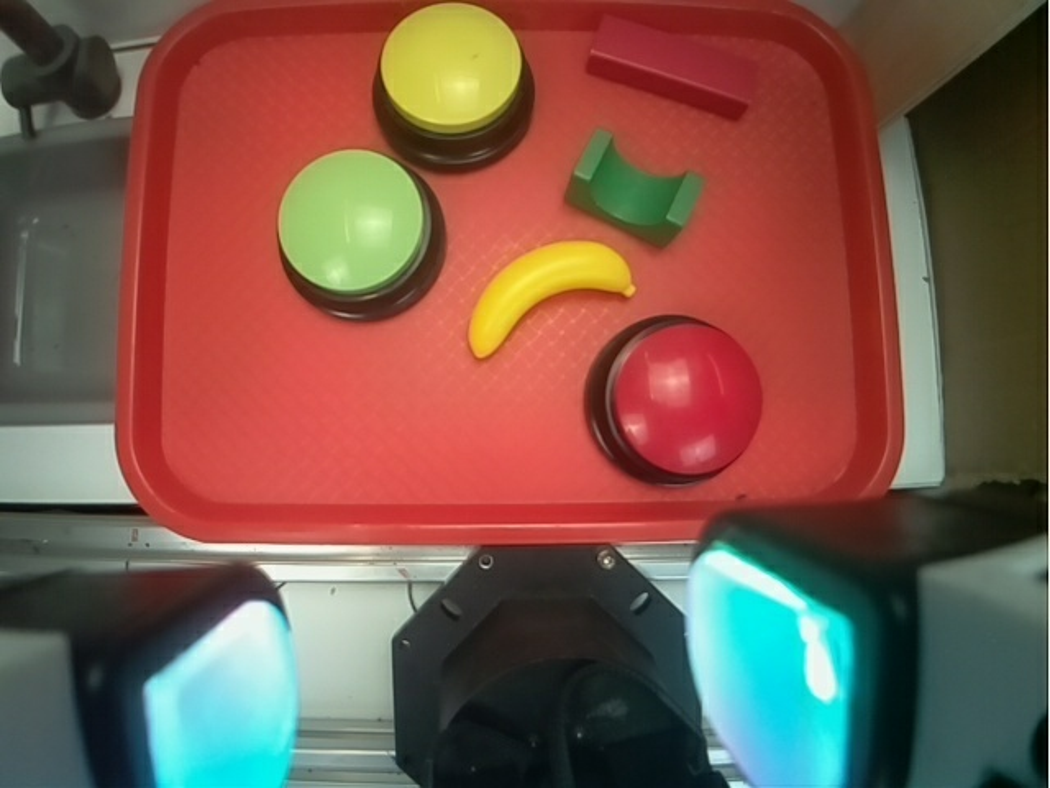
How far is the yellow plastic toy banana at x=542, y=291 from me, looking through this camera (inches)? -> 10.7 in
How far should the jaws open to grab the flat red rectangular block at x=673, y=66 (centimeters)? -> 3.4 cm
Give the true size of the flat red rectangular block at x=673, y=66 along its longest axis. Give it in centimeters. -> 9.3 cm
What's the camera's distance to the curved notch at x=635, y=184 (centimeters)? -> 28.1 cm
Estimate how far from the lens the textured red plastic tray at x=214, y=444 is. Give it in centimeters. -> 28.0 cm
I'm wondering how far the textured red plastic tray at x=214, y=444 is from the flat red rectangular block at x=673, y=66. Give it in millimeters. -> 320 mm
